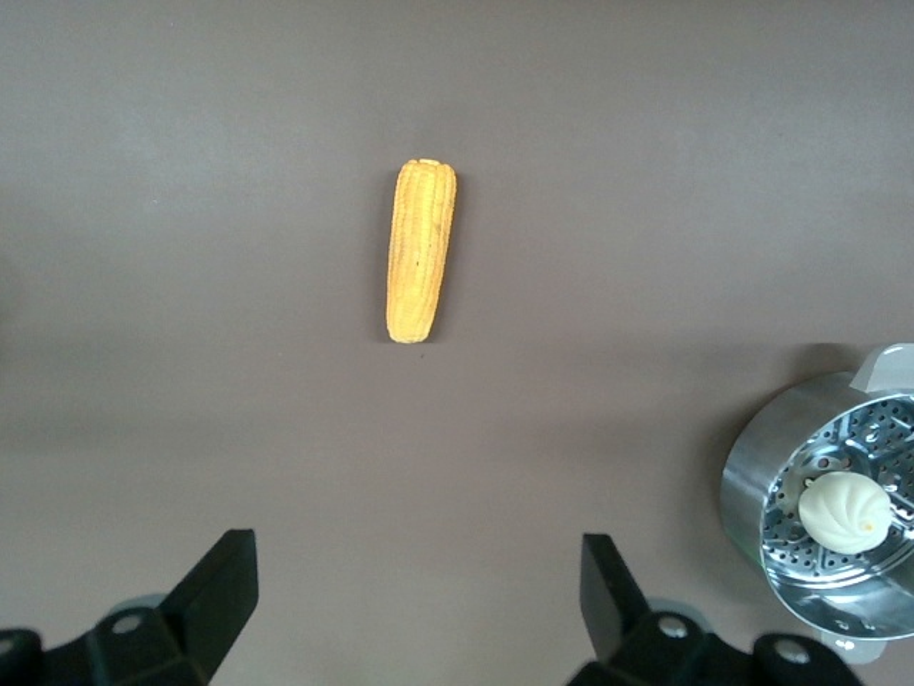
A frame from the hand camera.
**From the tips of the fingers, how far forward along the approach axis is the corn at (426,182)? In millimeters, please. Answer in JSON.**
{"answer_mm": 306}

